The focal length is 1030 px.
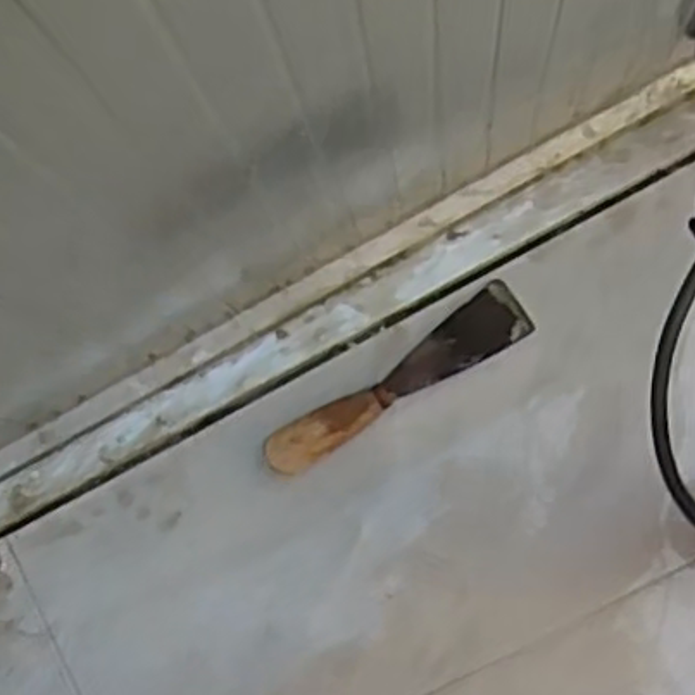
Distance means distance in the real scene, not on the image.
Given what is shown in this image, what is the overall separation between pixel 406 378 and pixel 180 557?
182 millimetres

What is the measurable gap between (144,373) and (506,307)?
0.227 meters

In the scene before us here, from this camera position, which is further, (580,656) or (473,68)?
(473,68)

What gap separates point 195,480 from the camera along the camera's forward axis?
0.644 metres

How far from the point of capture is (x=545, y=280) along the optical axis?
63.8 cm

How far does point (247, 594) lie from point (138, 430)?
0.123 m

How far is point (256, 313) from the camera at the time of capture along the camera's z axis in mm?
633

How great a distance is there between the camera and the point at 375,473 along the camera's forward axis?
63.2 centimetres

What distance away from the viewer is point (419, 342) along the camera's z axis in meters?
0.639

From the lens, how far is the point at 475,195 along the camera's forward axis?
635mm

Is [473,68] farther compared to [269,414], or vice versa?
[473,68]

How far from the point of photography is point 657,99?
24.56 inches

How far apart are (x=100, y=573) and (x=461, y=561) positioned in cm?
23.1

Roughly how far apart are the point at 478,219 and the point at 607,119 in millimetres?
94

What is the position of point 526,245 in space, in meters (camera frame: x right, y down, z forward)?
(0.109, -0.062, 0.639)

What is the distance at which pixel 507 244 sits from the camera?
63.8 centimetres

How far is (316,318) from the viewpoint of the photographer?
0.640 metres

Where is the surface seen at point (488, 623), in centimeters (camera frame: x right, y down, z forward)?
(8.6, 16.7, 61.9)

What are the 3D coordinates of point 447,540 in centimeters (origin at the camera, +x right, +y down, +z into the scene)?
(6.1, 11.8, 62.6)

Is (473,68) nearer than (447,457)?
No

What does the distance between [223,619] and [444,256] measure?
0.264 m
